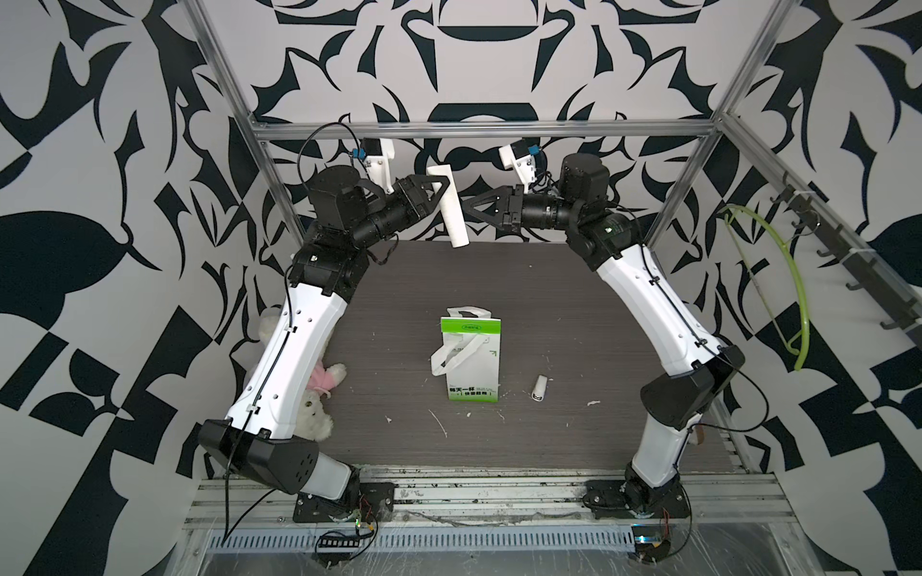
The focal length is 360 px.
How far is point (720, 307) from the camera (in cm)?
94.6
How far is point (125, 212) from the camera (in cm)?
60.4
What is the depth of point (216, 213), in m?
0.832
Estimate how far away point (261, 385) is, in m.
0.414
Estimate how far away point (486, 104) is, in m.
0.910
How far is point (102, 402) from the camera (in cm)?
56.3
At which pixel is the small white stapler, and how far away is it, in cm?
(539, 392), 87.8 cm
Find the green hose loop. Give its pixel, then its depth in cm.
(726, 210), 90.8 cm
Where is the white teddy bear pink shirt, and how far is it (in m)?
(314, 419), 0.799 m
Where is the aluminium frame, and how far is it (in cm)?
(719, 127), 91.5 cm
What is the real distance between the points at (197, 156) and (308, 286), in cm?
56.1
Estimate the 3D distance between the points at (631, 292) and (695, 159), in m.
0.736
